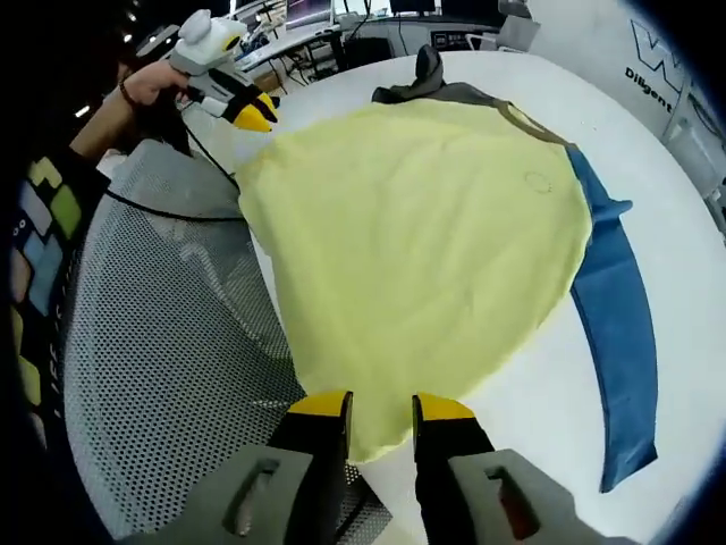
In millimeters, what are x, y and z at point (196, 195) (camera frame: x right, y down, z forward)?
(-220, -108, 218)

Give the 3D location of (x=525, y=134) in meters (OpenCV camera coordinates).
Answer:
(0.191, -0.191, 0.218)

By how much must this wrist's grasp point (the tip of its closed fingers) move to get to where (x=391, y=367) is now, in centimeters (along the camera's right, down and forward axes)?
(-0.1, 0.1, 2.7)

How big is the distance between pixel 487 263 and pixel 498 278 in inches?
0.57

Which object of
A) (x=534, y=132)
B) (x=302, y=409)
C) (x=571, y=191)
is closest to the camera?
(x=302, y=409)

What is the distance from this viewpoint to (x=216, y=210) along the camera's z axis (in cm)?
24.2

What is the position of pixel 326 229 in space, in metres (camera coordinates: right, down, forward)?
(-0.045, -0.048, 0.206)

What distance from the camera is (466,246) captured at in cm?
17.9

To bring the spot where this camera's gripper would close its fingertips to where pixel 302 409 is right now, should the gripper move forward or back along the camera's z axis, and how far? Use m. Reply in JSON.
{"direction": "back", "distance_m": 0.040}

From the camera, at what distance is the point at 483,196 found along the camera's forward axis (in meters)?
0.193

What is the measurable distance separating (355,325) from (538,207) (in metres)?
0.196

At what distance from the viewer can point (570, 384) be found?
0.125 m

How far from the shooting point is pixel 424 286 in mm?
172

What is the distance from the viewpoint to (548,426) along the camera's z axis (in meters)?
0.117

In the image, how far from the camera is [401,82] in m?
0.328

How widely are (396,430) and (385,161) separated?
9.51 inches

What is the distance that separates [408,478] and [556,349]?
0.463ft

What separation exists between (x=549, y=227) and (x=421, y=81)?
0.845 feet

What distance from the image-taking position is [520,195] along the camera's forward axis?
0.615 ft

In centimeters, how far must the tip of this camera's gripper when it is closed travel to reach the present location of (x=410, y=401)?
2.9

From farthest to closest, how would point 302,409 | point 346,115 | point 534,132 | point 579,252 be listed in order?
1. point 346,115
2. point 534,132
3. point 579,252
4. point 302,409

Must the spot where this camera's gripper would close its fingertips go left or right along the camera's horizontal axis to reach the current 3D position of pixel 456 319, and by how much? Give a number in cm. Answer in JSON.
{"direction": "right", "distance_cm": 4.4}

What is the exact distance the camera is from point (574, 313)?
0.473 ft

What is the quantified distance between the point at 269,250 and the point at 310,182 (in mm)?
88

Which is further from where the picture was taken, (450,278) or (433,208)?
(433,208)

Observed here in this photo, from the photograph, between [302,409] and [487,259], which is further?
[487,259]
